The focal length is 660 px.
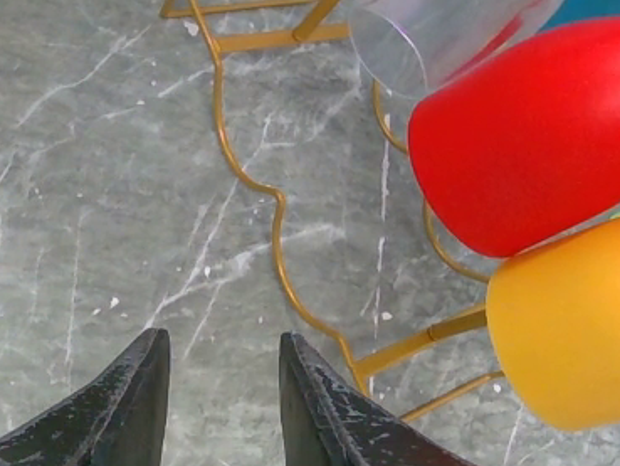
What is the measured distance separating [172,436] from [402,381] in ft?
0.589

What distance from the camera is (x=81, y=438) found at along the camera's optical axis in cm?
8.1

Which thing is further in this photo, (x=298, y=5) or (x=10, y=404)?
(x=298, y=5)

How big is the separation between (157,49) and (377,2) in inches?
8.80

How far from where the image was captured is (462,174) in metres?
0.279

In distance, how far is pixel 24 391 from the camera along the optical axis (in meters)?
0.347

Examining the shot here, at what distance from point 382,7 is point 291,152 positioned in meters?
0.214

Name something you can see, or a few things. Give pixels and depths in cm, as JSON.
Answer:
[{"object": "rack", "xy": [246, 179], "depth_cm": 46.7}]

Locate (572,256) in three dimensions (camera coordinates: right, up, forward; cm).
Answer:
(10.2, -1.0, 27.1)

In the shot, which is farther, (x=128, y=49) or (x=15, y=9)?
(x=128, y=49)

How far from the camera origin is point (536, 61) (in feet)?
0.857

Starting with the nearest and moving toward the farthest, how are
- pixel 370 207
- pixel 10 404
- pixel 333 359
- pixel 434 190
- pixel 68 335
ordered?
1. pixel 434 190
2. pixel 10 404
3. pixel 68 335
4. pixel 333 359
5. pixel 370 207

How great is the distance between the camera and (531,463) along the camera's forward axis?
1.703ft

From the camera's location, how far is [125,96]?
1.449 ft

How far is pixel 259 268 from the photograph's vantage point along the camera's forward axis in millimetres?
451

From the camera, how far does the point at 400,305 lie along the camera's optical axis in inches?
19.86

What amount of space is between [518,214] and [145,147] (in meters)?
0.258

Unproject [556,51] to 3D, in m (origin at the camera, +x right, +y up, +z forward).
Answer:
(0.090, 0.067, 0.258)
